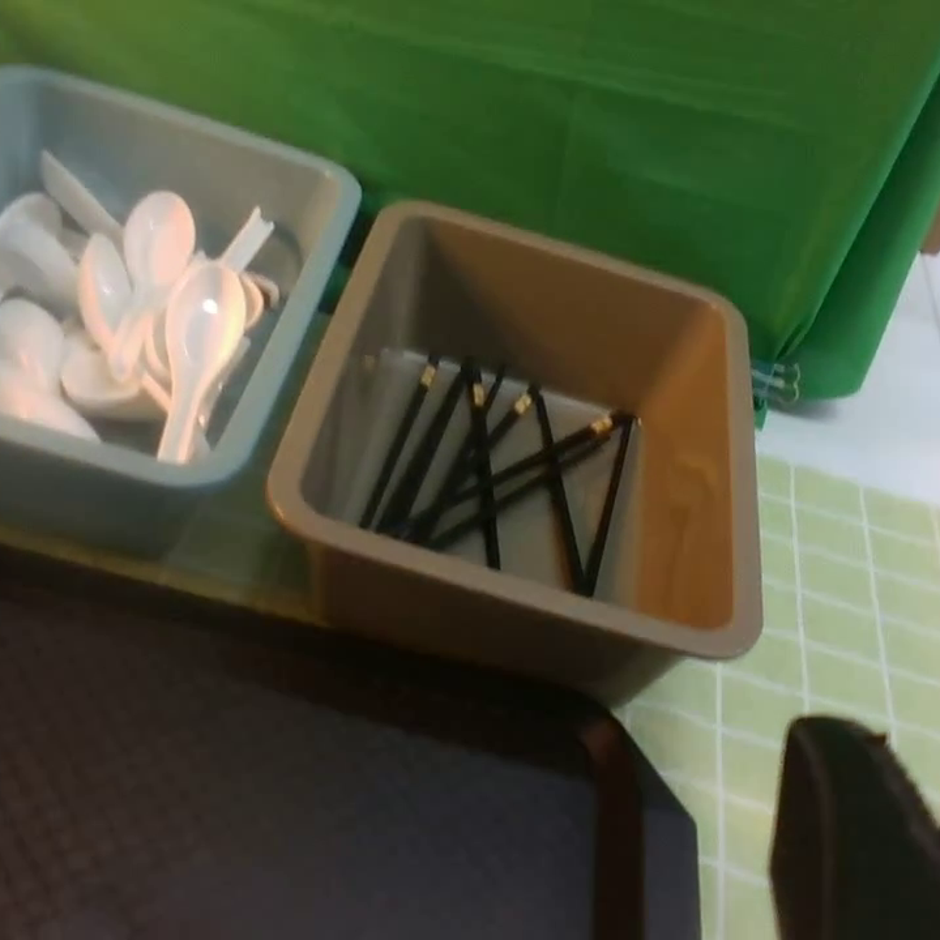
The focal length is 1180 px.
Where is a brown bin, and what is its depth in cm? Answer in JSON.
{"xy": [525, 614], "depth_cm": 51.5}
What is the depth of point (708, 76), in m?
0.625
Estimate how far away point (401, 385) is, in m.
0.726
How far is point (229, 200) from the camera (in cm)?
69.6
